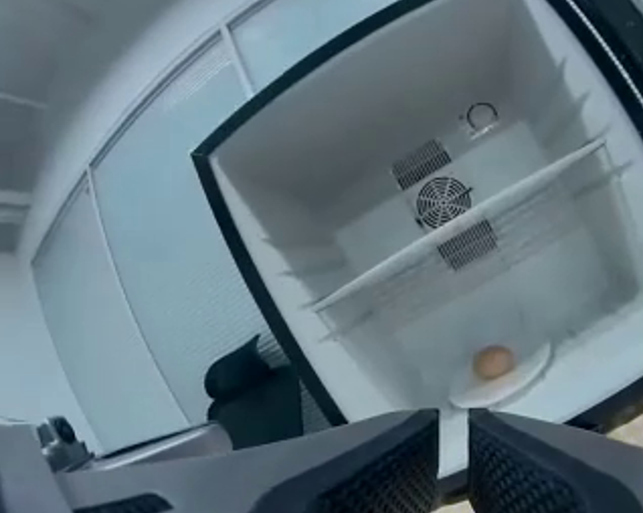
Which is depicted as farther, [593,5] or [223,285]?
[223,285]

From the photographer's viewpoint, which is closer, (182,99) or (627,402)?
(627,402)

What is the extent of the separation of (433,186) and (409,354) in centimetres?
27.2

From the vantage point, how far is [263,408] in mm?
1040

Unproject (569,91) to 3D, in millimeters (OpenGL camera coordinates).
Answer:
(232, 176, -216)

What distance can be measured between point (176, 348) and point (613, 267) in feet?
5.419

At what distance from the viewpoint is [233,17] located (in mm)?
1318

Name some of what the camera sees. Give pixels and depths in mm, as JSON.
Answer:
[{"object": "egg", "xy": [496, 362], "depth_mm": 330}]

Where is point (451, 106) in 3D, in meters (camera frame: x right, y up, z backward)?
(0.181, 0.233, -0.406)

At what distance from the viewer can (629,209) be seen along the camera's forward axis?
0.203 m

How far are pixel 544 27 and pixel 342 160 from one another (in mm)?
308

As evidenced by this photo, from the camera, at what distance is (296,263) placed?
14.52 inches

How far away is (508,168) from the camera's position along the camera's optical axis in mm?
381

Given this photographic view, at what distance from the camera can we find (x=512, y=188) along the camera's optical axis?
0.795 feet

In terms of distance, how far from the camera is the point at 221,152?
34.5cm

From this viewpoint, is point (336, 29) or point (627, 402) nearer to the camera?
point (627, 402)

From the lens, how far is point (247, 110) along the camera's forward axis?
32.6 centimetres

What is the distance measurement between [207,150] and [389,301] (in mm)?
330
